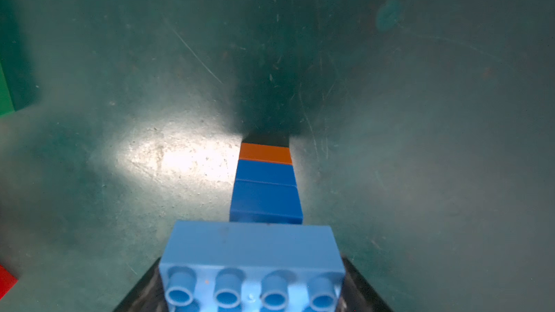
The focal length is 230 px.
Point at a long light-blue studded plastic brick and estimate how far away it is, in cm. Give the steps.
Position in the image: (250, 273)
Opposite edges: (161, 276), (341, 283)
Apparent span = sqrt((341 - 161)^2 + (283 - 276)^2) = 180 px
Real span ≈ 6.3 cm
Distance = focal length * real span / apparent span = 230 * 6.3 / 180 = 8.1 cm
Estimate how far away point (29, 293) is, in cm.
22.5
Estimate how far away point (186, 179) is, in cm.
16.6
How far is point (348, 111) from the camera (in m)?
0.142
